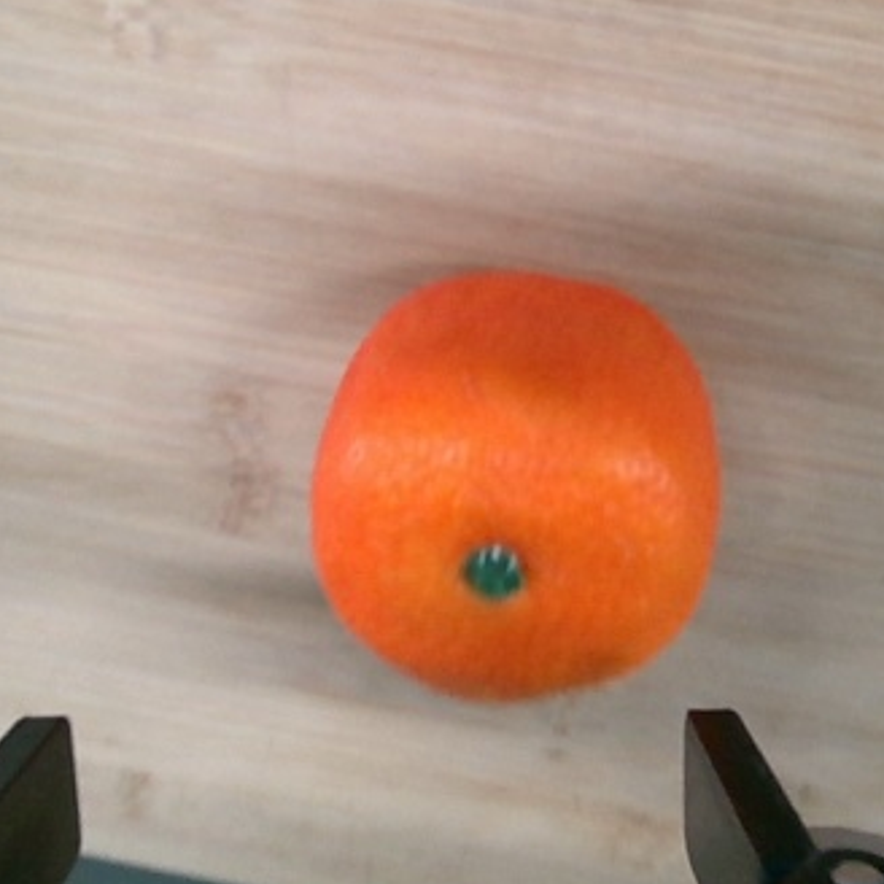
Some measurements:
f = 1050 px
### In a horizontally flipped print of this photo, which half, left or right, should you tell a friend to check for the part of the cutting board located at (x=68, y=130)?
right

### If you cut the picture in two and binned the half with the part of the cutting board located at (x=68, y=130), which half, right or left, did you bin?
left

